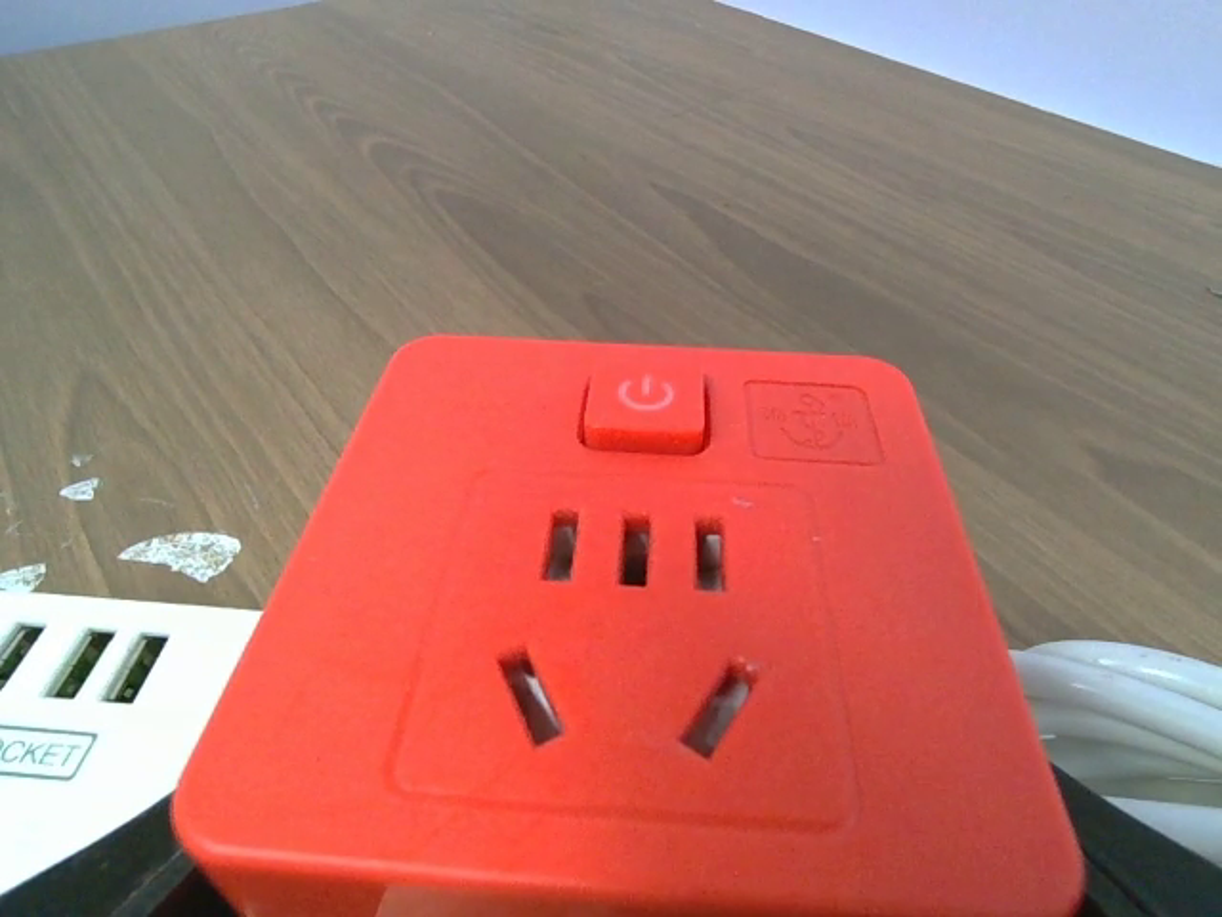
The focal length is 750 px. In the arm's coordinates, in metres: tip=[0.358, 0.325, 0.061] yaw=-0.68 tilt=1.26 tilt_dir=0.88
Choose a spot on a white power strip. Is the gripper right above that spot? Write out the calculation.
White power strip: at (111, 682)
Where the gripper would land: (617, 718)
Offset right in the image ≈ -0.078 m
Offset up in the image ≈ 0.013 m
Image right, in the arm's axes = (cos(yaw), sin(yaw)) = (cos(-0.68), sin(-0.68)) = (0.778, -0.629)
Image up, in the arm's axes = (-sin(yaw), cos(yaw)) = (0.629, 0.778)
Move = offset right * image right + offset up * image up = -0.078 * (0.778, -0.629) + 0.013 * (0.629, 0.778) = (-0.053, 0.059) m
New position = tip + move = (0.358, 0.325) + (-0.053, 0.059) = (0.305, 0.384) m
Length of the move = sqrt((-0.053)^2 + 0.059^2) = 0.079 m
Lined up (within 0.02 m)? 0.079 >= 0.02, so no
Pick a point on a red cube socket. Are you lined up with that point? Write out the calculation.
Red cube socket: at (631, 635)
Where the gripper would land: (617, 718)
Offset right in the image ≈ 0.001 m
Offset up in the image ≈ -0.014 m (as if seen from straight overhead; perspective puts the point's pixel above the landing spot)
Image right, in the arm's axes = (cos(yaw), sin(yaw)) = (cos(-0.68), sin(-0.68)) = (0.778, -0.629)
Image up, in the arm's axes = (-sin(yaw), cos(yaw)) = (0.629, 0.778)
Move = offset right * image right + offset up * image up = 0.001 * (0.778, -0.629) + (-0.014) * (0.629, 0.778) = (-0.008, -0.012) m
New position = tip + move = (0.358, 0.325) + (-0.008, -0.012) = (0.350, 0.313) m
Length of the move = sqrt((-0.008)^2 + (-0.012)^2) = 0.014 m
Lined up (within 0.02 m)? 0.014 < 0.02, so yes
